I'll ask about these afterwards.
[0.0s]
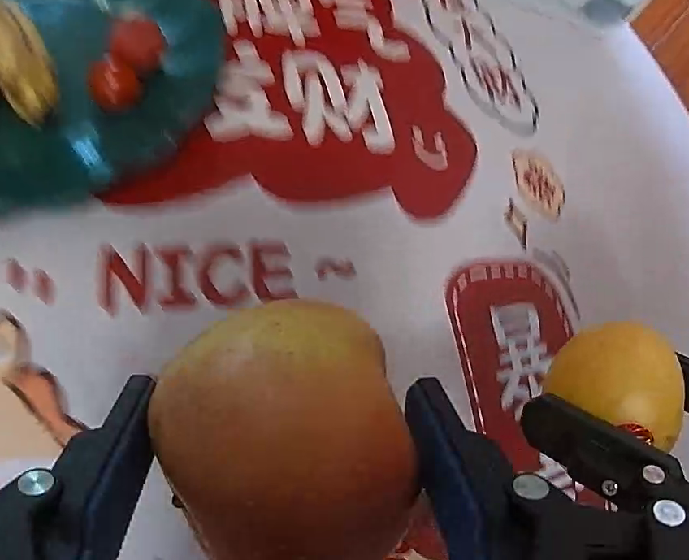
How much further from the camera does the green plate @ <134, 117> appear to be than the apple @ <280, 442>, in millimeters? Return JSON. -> {"result_mm": 148}
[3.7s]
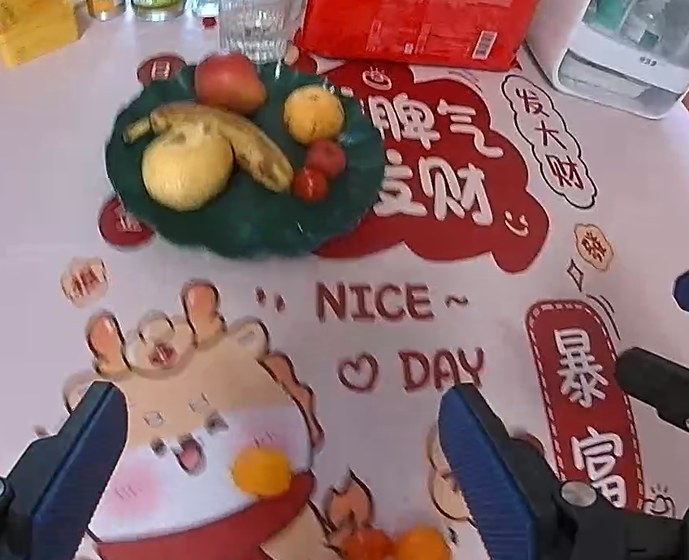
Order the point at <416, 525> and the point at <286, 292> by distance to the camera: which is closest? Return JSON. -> {"result": "point at <416, 525>"}
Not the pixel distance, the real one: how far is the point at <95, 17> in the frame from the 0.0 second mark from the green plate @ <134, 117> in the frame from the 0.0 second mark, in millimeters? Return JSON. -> {"result_mm": 97}
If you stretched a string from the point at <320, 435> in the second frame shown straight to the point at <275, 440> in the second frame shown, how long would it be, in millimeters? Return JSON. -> {"result_mm": 31}
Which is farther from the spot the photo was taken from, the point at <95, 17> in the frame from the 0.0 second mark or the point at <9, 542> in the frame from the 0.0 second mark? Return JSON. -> {"result": "point at <95, 17> in the frame from the 0.0 second mark"}
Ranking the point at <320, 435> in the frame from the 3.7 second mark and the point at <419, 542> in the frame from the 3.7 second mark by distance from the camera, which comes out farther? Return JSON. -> {"result": "point at <320, 435> in the frame from the 3.7 second mark"}
